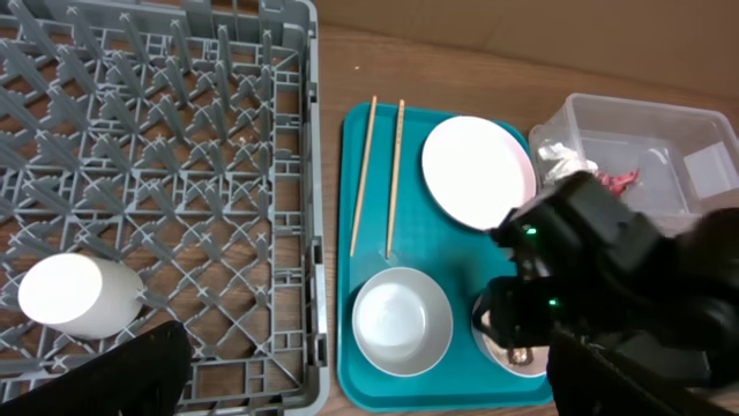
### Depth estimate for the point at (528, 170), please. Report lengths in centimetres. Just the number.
58.3

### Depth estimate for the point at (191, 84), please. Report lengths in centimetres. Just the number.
50.9

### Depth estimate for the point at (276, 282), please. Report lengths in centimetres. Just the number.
44.6

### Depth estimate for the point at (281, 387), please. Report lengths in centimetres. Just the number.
40.5

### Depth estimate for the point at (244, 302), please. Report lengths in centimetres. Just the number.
43.0

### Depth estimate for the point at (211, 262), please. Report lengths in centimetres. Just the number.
43.5

